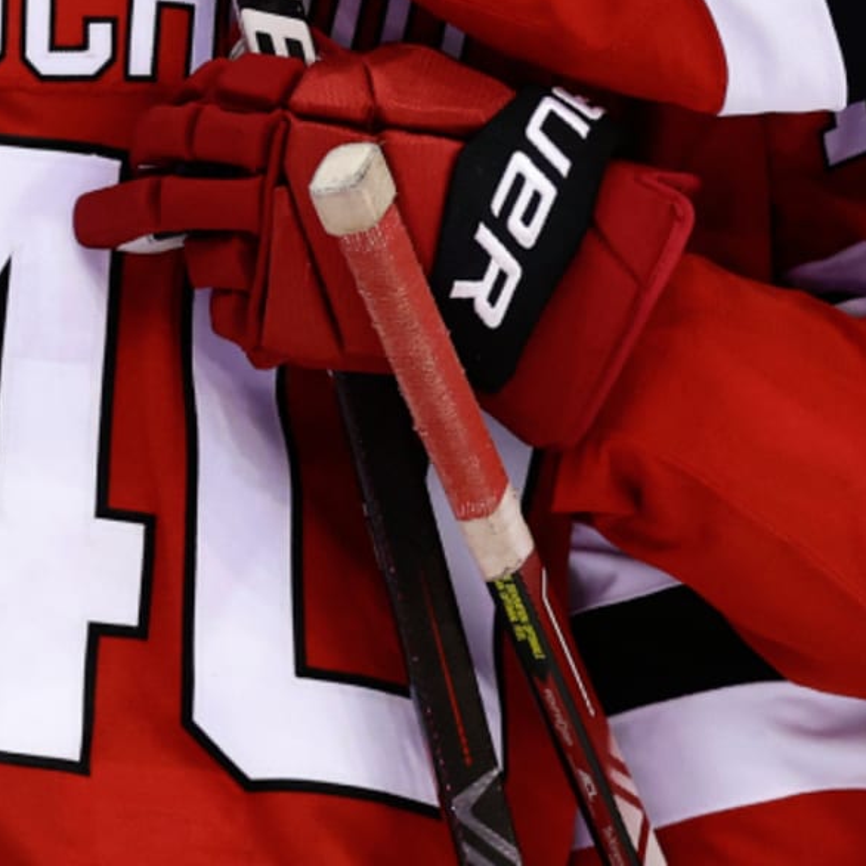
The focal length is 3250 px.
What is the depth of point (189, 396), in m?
1.646
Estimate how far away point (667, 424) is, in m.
1.650
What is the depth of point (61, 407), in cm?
161.2
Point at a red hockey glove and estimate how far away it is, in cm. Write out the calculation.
Position in the image: (463, 212)
Opposite edges: (133, 158), (665, 275)
Apparent size = √((665 - 133)² + (275 - 158)²) = 545 px
Physical size ≈ 26.7 cm
Distance from the camera = focal length × physical size / apparent size = 3250 × 26.7 / 545 = 159.2 cm
